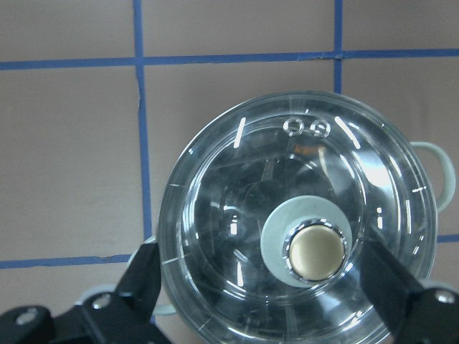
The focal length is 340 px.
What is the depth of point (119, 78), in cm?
39.7
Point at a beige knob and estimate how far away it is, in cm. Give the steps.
Pixel: (316, 252)
Endpoints: (288, 252), (344, 252)
Size in the image = 344 - 288 = 56 px
Real size: about 3.8 cm
Distance = focal length * real size / size in the image = 340 * 3.8 / 56 = 23.1 cm
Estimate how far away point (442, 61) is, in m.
0.414
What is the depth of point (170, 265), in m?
0.287
